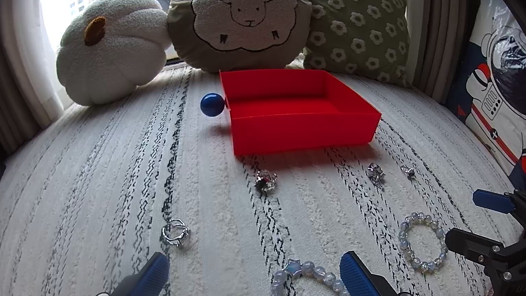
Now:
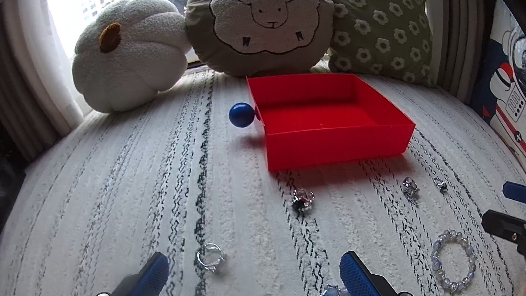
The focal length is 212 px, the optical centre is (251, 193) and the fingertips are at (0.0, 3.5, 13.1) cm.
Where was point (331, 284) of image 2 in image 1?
[293, 258]
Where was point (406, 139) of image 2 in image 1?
[372, 128]
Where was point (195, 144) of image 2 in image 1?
[167, 133]
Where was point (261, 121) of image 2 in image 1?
[228, 108]
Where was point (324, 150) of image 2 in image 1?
[288, 136]
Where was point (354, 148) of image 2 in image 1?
[318, 135]
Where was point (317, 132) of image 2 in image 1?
[281, 117]
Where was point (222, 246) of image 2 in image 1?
[186, 223]
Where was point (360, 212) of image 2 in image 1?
[323, 193]
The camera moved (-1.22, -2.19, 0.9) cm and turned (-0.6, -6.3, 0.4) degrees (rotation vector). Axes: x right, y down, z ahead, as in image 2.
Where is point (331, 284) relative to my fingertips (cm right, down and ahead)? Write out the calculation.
Match in image 1: (293, 258)
Lens distortion: too large to triangulate
Estimated depth: about 15.3 cm
Right of the camera: about 6.5 cm
Down from the camera: about 7.4 cm
Offset = (right, down, depth) - fingertips = (6.5, 7.4, 15.3) - (0.0, 3.5, 13.1) = (6.5, 3.9, 2.2) cm
If I closed now, would that point be between the fingertips? no
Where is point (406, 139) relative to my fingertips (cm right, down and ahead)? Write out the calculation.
Match in image 1: (372, 128)
Lens distortion: large, but it mostly cancels out here
Without the rotation = (372, 128) rotated by (0.6, 6.3, -0.4) degrees = (405, 120)
Disparity in y = 120 - 139 = -19 px
Pixels from centre = 120 - 193 = -73 px
Depth = (focal length * move down - pixels from centre * move ahead) / disparity = (212 * (-2.19) - (-73) * 0.9) / (-19) = (-464.28 - (-65.7)) / (-19) = -398.58 / (-19) = 21.0 cm
Right of the camera: about 19.8 cm
Down from the camera: about -6.9 cm
Offset = (right, down, depth) - fingertips = (19.8, -6.9, 21.0) - (0.0, 3.5, 13.1) = (19.8, -10.4, 7.9) cm
If I closed now, would that point be between the fingertips? no
